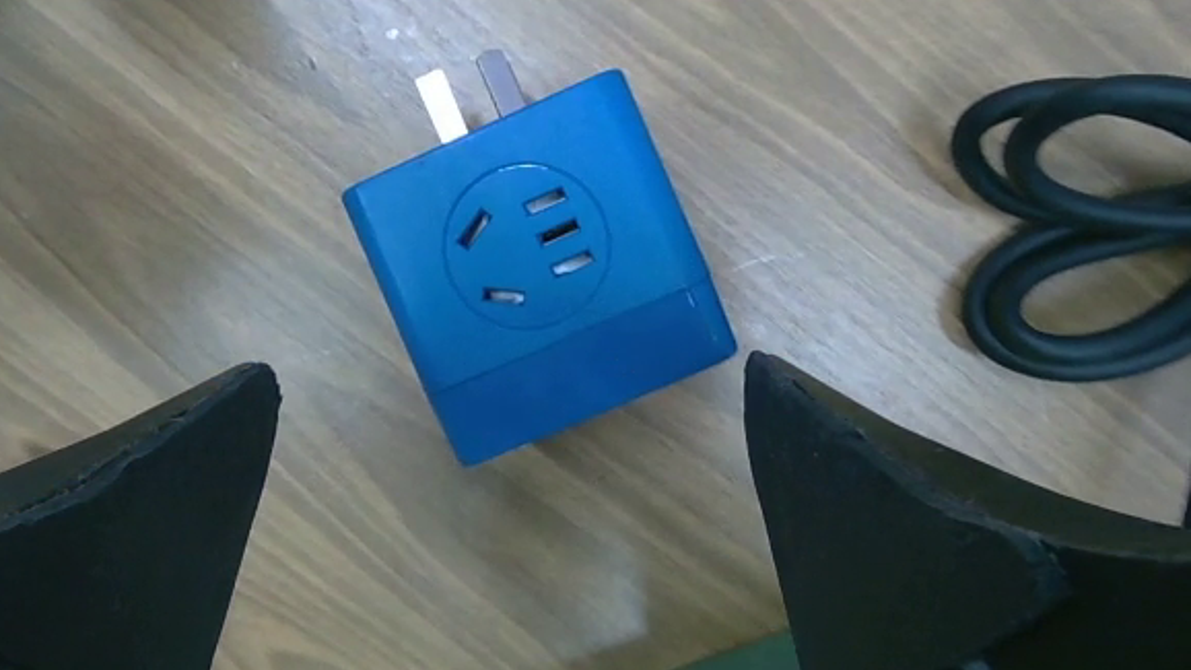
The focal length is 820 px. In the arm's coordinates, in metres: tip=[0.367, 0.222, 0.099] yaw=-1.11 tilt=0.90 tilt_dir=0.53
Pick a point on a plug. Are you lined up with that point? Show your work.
Plug: pixel (538, 264)
Going straight down, the gripper lands at: (510, 374)
Offset right in the image ~ 0.006 m
Offset up in the image ~ 0.021 m
Image right, in the arm's axes = (cos(yaw), sin(yaw)) = (cos(-1.11), sin(-1.11)) = (0.445, -0.896)
Image up, in the arm's axes = (-sin(yaw), cos(yaw)) = (0.896, 0.445)
Move = offset right * image right + offset up * image up = 0.006 * (0.445, -0.896) + 0.021 * (0.896, 0.445) = (0.021, 0.004) m
Goal = tip + move = (0.367, 0.222) + (0.021, 0.004) = (0.388, 0.226) m
Length of the move = sqrt(0.021**2 + 0.004**2) = 0.021 m
Lined up (within 0.02 m)? 0.021 >= 0.02, so no
